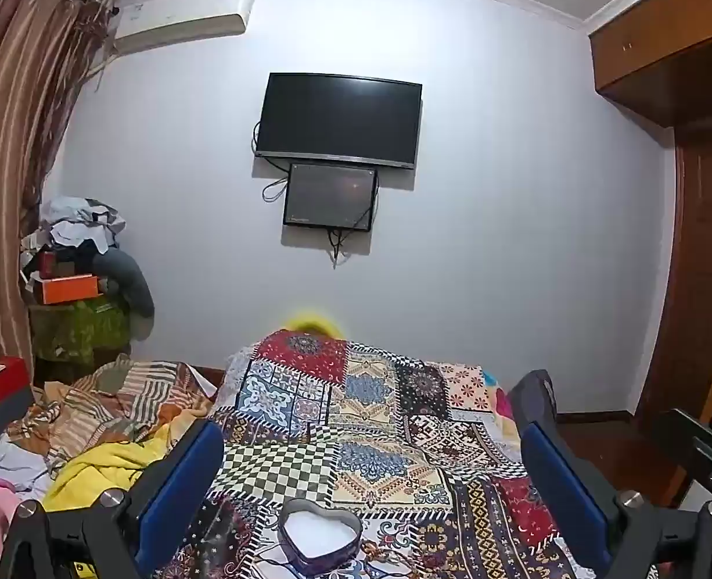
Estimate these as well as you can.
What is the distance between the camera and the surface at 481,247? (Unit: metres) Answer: 1.659
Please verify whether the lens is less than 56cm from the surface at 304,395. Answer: no
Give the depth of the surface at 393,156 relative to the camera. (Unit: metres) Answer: 1.534
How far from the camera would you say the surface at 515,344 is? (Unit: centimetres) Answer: 173.3
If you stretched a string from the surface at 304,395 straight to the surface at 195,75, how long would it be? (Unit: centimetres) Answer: 173.7
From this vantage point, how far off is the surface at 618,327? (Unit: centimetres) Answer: 171.9
